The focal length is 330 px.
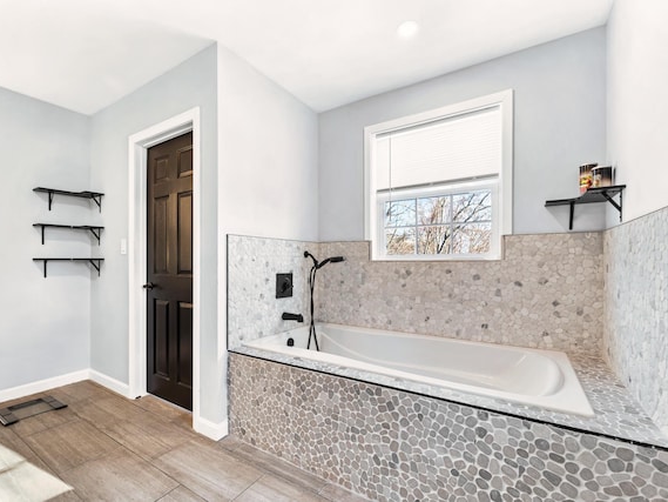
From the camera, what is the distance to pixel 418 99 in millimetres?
2549

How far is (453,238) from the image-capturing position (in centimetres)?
249

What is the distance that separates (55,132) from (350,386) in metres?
3.38

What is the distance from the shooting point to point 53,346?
9.44 feet

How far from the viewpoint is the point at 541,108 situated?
211 cm

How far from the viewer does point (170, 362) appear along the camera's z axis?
2.58 m

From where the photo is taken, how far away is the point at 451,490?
52.8 inches

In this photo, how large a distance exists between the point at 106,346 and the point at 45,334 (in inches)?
19.6

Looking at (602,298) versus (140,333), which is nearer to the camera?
(602,298)

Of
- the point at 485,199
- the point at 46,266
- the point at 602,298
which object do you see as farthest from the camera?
the point at 46,266

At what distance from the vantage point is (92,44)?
212cm

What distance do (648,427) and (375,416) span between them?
0.99 meters

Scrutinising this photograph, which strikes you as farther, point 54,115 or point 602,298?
point 54,115

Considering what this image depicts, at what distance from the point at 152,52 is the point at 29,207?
1748mm

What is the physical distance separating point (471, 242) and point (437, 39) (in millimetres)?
1369

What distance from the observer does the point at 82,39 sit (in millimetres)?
2070

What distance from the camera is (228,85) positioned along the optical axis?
2184 millimetres

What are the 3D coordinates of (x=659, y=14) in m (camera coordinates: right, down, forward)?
(1.20, -0.87, 1.22)

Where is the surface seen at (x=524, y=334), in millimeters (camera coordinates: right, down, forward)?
(1227, 537, 2125)

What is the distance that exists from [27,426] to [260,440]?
1632 millimetres

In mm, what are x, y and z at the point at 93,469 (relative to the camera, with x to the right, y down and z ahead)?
(-1299, 1177, 1753)

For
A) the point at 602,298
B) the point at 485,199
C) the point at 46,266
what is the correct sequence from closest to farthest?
the point at 602,298 < the point at 485,199 < the point at 46,266
